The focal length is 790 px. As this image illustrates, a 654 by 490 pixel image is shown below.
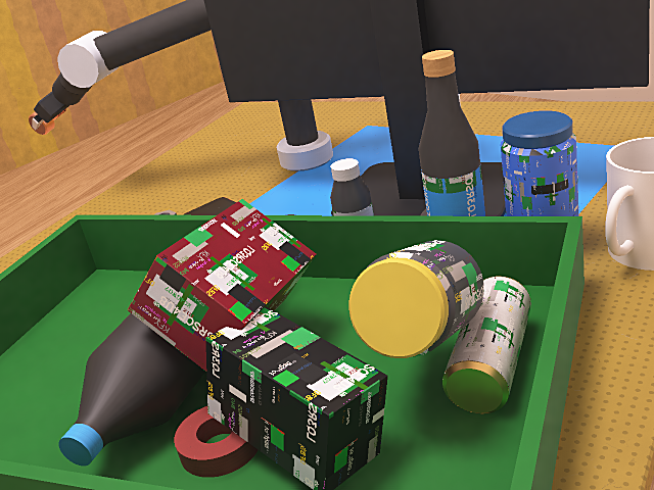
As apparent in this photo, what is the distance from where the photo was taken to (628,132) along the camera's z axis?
1.08 metres

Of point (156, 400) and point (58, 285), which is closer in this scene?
point (156, 400)

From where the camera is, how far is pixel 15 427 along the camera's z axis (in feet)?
2.41

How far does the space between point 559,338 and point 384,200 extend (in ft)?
1.47

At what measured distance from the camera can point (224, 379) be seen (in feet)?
2.02

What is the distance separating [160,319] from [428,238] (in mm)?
293

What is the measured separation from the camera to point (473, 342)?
633mm

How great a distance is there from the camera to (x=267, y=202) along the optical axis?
42.89 inches

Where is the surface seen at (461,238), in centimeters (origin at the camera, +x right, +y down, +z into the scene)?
(13.5, -0.7, 78.6)

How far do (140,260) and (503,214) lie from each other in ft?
1.45

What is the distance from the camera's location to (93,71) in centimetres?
108.9

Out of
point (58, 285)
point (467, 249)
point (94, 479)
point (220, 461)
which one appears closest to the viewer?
point (94, 479)

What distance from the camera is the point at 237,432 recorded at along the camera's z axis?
2.055 feet

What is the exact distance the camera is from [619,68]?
32.99 inches

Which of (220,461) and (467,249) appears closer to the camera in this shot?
(220,461)

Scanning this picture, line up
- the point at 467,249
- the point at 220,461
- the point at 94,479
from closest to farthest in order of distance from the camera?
the point at 94,479 < the point at 220,461 < the point at 467,249

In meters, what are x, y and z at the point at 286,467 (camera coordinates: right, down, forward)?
(-0.030, 0.168, 0.594)

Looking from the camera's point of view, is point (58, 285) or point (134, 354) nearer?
point (134, 354)

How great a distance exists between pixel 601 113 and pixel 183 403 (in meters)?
0.77

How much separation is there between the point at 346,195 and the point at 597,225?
28.3 centimetres

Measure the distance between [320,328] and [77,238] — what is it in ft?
1.17

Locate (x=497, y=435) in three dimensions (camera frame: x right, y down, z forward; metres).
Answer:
(0.133, 0.148, 0.611)

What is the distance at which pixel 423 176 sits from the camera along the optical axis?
0.80 m
